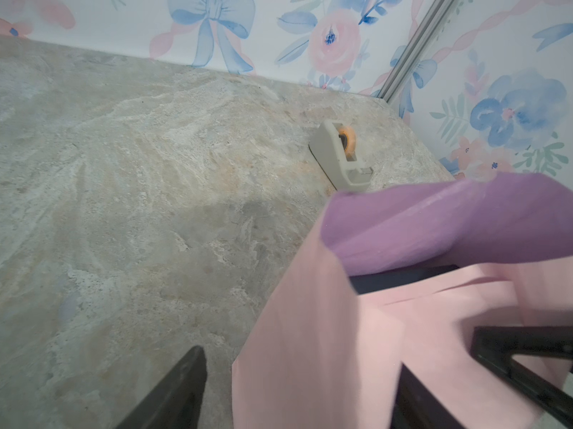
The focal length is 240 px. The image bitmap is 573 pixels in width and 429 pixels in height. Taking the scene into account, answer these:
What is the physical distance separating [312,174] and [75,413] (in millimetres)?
333

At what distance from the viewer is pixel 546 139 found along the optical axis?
46.2cm

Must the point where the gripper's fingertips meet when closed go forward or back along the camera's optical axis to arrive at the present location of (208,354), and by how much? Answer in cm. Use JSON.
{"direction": "forward", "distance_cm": 9.9}

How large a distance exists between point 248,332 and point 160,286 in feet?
0.28

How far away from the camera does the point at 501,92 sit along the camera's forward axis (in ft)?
1.68

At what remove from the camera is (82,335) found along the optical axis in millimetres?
175

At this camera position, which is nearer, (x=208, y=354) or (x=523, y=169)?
(x=208, y=354)

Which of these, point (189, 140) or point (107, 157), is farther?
point (189, 140)

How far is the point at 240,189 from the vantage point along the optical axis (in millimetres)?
307

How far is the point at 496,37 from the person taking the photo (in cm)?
51.1

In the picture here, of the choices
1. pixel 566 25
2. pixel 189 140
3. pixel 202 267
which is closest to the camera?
pixel 202 267

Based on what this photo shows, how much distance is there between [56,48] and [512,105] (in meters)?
0.80

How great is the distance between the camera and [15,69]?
0.29 metres

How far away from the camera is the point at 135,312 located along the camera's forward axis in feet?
0.64

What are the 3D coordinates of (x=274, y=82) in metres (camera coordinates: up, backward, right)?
(0.255, -0.506, -0.025)

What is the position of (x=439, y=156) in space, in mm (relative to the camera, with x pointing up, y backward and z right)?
(143, -631, 406)

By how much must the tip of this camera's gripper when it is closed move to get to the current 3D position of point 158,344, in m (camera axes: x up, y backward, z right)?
(-0.041, -0.093, -0.100)

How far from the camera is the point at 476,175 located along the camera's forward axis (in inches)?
22.30

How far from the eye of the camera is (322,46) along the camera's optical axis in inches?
21.52

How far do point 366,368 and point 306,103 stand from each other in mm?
513

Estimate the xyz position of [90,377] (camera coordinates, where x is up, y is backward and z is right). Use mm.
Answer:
(-103, -163, -132)

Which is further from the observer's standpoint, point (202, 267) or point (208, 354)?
point (202, 267)

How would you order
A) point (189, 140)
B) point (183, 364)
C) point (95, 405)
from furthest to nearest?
point (189, 140) > point (95, 405) > point (183, 364)

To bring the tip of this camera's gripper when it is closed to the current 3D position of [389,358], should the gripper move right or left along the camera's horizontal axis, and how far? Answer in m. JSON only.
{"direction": "right", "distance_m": 0.027}

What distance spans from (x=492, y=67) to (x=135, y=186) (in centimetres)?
71.6

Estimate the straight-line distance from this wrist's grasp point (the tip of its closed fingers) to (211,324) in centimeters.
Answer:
13.6

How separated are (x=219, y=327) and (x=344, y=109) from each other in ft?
1.66
